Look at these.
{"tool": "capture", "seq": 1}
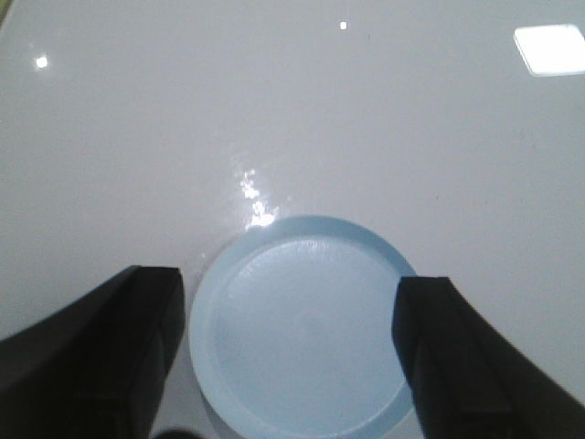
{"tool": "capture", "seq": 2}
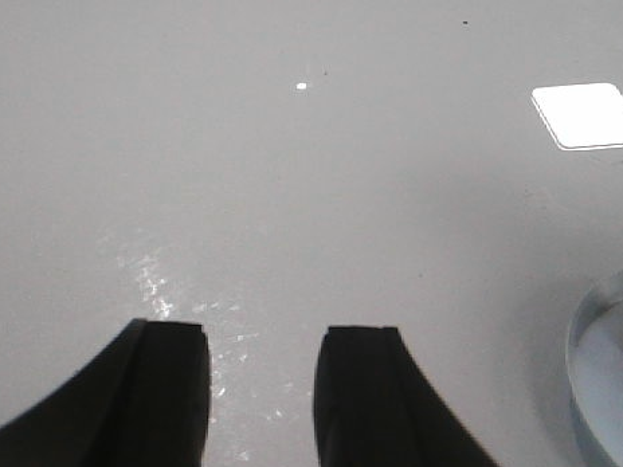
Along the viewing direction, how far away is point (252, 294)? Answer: 449 millimeters
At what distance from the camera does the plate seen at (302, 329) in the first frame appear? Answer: 364 millimeters
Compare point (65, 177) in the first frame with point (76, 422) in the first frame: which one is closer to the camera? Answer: point (76, 422) in the first frame
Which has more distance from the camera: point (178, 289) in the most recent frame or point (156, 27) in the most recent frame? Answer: point (156, 27) in the most recent frame
